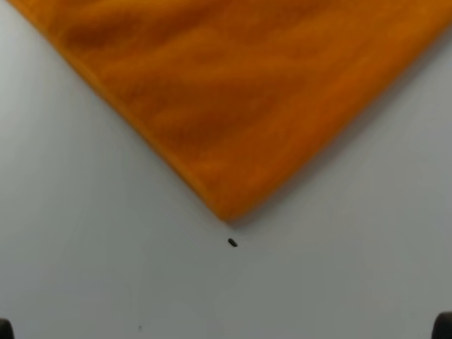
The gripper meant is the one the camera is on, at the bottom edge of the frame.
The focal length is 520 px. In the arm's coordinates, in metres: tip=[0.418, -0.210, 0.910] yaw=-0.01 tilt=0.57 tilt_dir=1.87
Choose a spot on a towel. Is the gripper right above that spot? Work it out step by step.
Towel: pixel (238, 79)
Spot straight below the gripper: (274, 296)
Offset right in the picture: about -0.018 m
Offset up in the picture: about 0.132 m
Picture right, in the arm's axes = (cos(yaw), sin(yaw)) = (cos(-0.01), sin(-0.01)) = (1.000, -0.010)
Picture up, in the arm's axes = (-sin(yaw), cos(yaw)) = (0.010, 1.000)
Move = offset right * picture right + offset up * picture up = -0.018 * (1.000, -0.010) + 0.132 * (0.010, 1.000) = (-0.017, 0.132) m
New position = tip + move = (0.418, -0.210) + (-0.017, 0.132) = (0.401, -0.078) m
Distance to move = sqrt((-0.017)^2 + 0.132^2) = 0.133 m
Lined up (within 0.02 m)? 0.133 >= 0.02, so no
